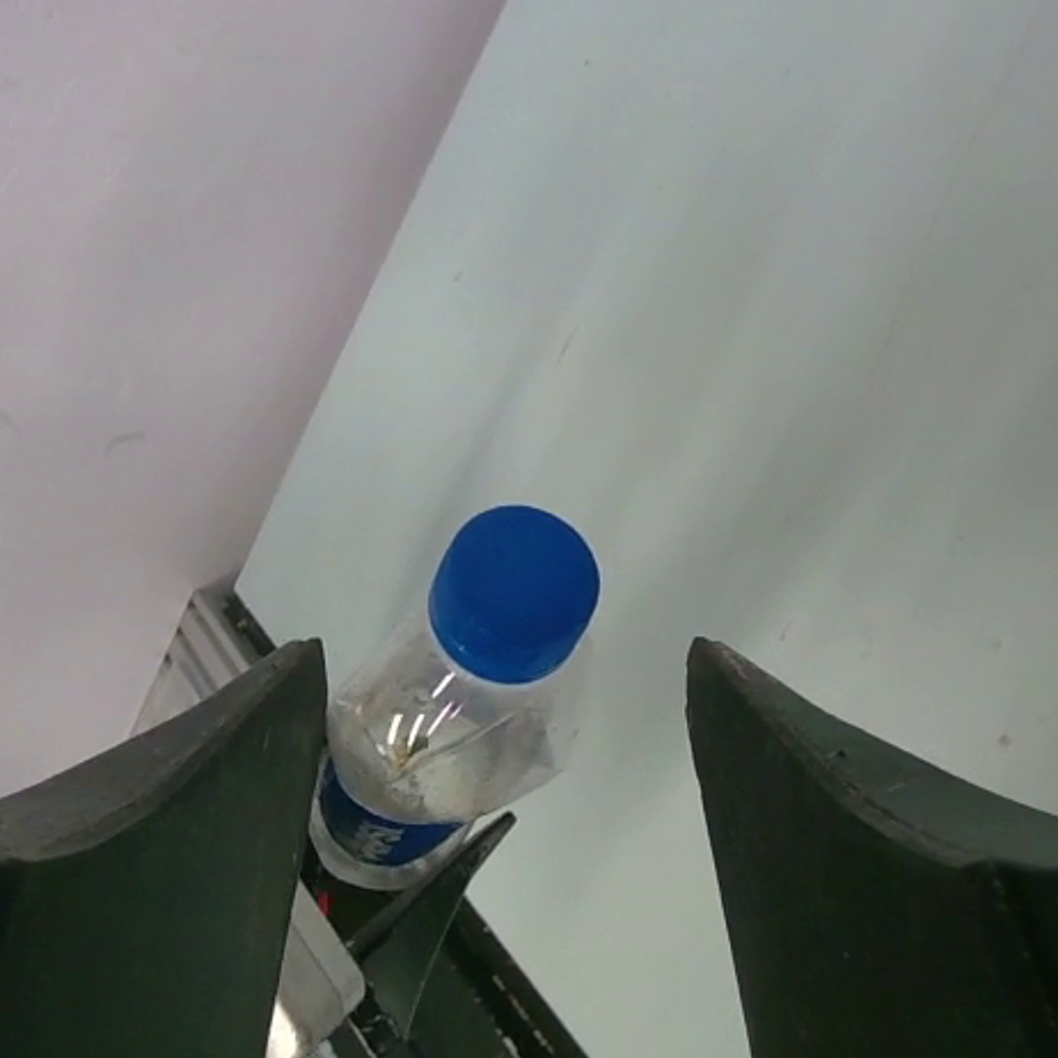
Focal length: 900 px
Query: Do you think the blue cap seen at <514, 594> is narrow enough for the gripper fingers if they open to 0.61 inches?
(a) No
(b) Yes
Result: (a)
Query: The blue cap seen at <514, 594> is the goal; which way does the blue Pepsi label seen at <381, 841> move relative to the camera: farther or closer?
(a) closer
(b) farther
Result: (a)
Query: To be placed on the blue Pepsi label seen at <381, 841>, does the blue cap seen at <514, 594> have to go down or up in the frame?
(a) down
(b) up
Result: (a)
